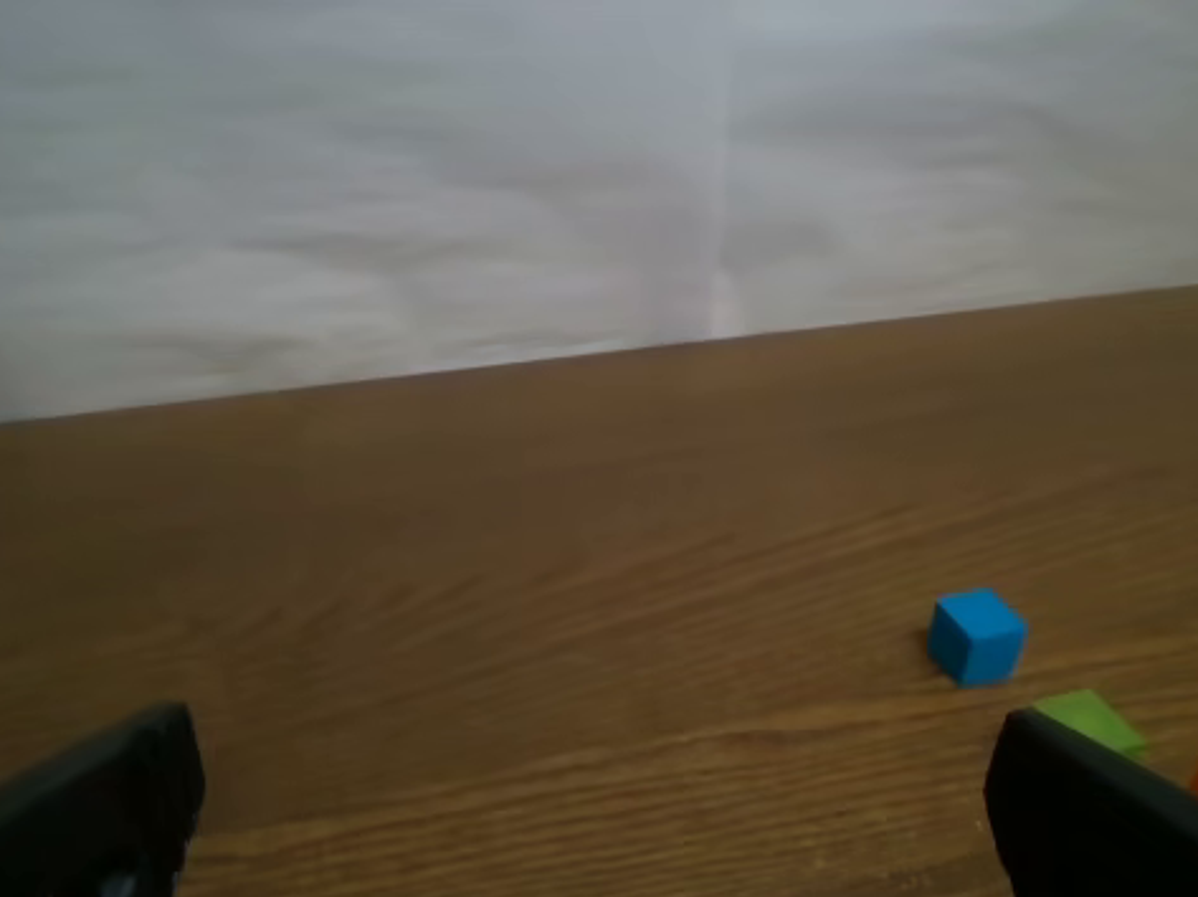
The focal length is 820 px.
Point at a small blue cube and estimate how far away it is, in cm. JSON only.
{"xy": [976, 629], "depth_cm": 33.4}
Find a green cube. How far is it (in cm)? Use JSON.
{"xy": [1077, 705], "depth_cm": 30.0}
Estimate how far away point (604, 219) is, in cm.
61.1
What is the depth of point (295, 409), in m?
0.59
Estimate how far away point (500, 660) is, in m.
0.36
